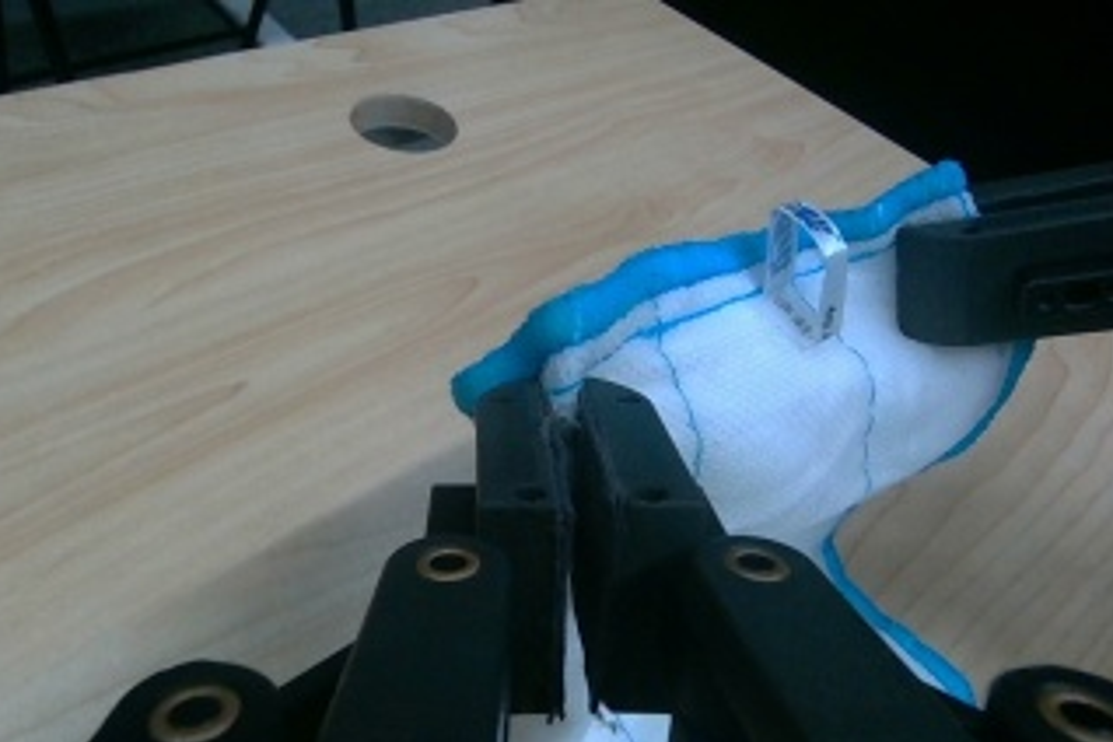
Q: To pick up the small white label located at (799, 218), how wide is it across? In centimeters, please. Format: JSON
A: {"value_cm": 1.3}
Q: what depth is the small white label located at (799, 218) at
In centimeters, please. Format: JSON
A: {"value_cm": 12.3}
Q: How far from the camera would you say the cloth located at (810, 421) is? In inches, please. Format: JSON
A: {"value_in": 4.9}
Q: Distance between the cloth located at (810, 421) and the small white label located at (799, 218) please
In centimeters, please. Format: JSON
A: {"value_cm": 3.3}
